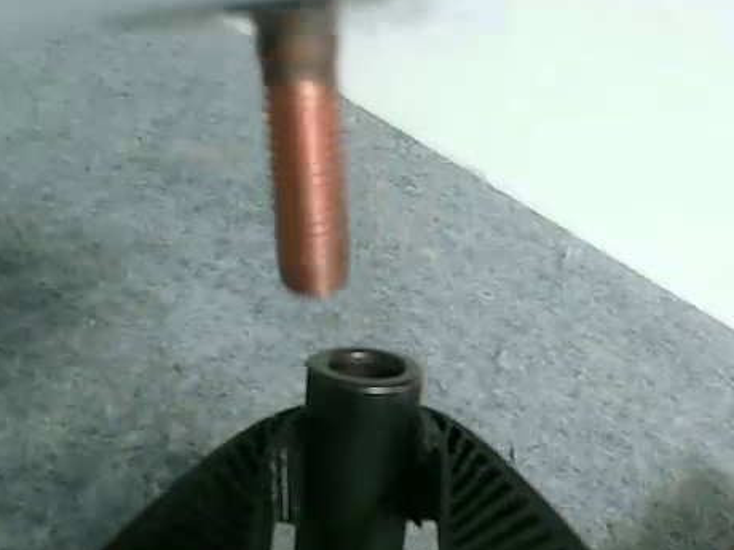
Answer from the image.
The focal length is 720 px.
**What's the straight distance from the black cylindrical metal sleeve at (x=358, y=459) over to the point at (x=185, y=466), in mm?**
144 mm

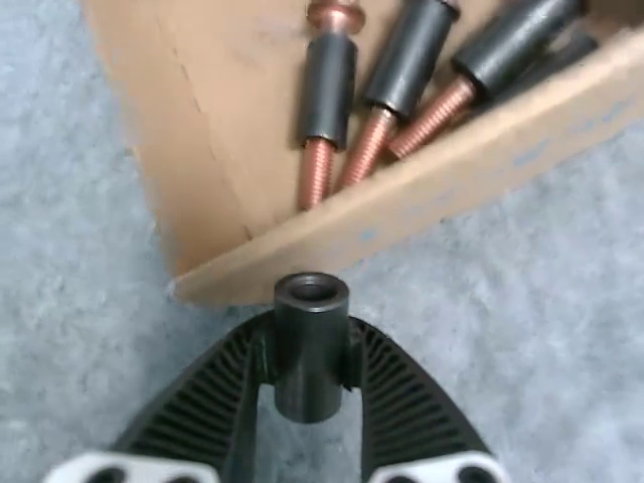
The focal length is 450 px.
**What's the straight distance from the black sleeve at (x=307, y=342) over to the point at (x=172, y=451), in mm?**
39 mm

